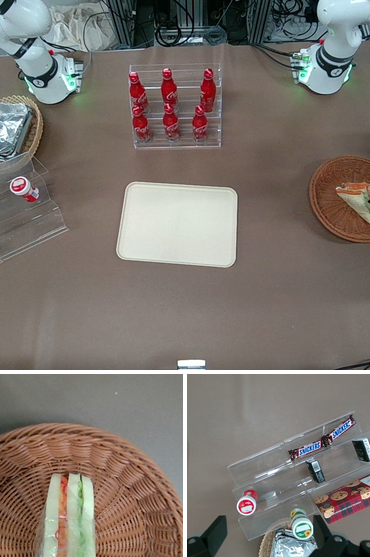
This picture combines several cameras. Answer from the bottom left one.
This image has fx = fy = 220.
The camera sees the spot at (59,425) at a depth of 23 cm.
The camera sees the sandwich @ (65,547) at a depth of 19 cm.
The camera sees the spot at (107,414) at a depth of 29 cm.
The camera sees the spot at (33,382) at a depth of 28 cm.
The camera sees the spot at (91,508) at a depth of 24 cm.
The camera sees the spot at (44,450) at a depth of 25 cm.
